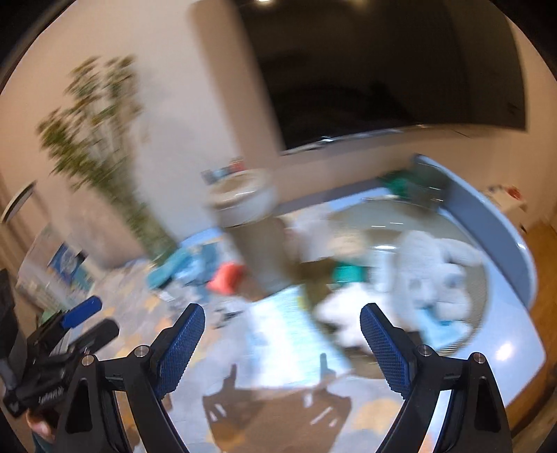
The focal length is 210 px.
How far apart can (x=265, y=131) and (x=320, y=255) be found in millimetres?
311

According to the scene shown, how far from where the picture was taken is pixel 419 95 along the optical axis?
289 millimetres

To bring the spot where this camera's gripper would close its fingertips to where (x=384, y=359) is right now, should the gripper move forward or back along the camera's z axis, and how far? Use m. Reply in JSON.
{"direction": "back", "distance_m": 0.060}

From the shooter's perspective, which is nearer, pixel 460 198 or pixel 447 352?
pixel 447 352

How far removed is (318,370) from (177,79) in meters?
0.550

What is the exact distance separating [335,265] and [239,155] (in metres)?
0.324

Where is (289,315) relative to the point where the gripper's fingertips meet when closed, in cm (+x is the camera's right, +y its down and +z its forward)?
(0.9, 4.7, 12.1)

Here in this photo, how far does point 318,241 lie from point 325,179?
0.289 metres

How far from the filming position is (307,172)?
19.56 inches

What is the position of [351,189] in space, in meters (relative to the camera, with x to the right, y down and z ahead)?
(0.177, -0.142, 0.507)

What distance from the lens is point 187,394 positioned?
0.245m

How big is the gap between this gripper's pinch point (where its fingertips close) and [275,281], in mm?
145

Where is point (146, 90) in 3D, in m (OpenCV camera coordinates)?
(-0.290, -0.335, 0.302)

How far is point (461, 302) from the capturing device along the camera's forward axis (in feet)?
0.575

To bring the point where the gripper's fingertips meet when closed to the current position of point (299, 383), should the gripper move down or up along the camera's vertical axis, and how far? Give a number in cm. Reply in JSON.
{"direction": "down", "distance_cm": 10.6}

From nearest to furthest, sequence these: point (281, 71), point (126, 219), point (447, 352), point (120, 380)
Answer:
point (120, 380) → point (447, 352) → point (281, 71) → point (126, 219)

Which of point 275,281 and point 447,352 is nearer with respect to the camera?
point 447,352

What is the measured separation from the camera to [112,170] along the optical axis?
1.136 feet

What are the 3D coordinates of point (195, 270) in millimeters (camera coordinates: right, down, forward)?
(-174, 49, 413)

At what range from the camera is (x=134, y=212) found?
0.425m

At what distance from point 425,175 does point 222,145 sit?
1.554 feet

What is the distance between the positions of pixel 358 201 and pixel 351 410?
41.3 centimetres

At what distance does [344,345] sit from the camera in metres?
0.202

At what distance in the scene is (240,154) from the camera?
0.446m

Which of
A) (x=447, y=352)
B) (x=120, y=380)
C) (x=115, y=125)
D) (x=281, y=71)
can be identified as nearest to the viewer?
(x=120, y=380)

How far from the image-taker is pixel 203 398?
0.777 feet

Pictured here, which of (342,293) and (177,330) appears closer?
(177,330)
